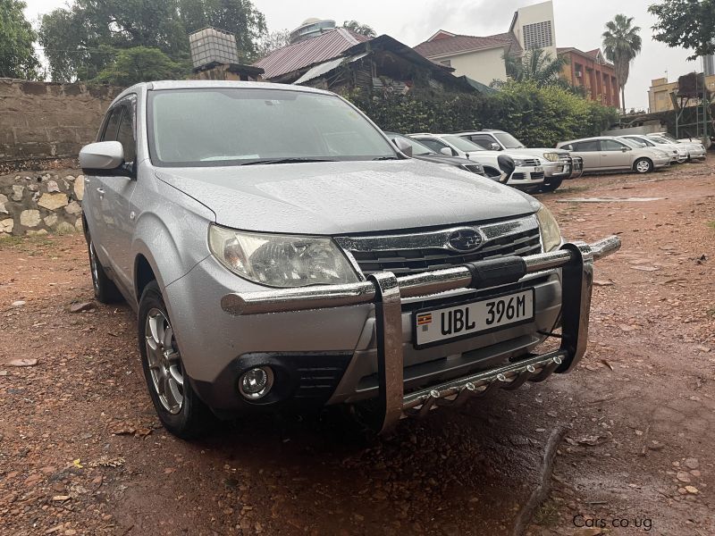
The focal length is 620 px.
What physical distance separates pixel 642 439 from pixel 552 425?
15.2 inches

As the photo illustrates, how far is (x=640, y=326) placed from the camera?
14.0ft

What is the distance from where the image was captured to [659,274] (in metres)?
5.48

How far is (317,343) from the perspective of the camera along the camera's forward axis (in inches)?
82.6

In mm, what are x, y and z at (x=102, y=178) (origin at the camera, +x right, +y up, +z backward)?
(-1590, 560, -3850)

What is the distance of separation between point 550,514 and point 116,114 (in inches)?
138

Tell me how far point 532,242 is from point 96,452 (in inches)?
82.3

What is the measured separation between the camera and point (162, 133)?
316cm

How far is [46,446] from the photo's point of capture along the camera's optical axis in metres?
2.73

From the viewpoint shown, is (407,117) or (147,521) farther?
(407,117)

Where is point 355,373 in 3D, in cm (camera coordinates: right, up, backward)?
(-1, -37, -215)

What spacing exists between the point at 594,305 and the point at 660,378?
1.42 m

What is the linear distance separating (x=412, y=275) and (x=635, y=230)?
662 cm

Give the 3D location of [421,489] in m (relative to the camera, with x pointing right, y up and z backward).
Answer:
(0.25, -0.87, -2.44)

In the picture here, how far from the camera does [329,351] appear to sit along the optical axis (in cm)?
211

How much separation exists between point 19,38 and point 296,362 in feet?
79.3

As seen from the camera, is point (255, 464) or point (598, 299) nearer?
point (255, 464)

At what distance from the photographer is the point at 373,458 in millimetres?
2672

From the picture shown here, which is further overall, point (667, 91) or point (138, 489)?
point (667, 91)

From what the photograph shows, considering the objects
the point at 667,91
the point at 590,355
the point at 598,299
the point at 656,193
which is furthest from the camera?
the point at 667,91

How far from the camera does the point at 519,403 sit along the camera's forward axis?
3197 millimetres

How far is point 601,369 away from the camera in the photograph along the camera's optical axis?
11.7 ft

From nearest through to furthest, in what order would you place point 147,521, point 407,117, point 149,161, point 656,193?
point 147,521 < point 149,161 < point 656,193 < point 407,117
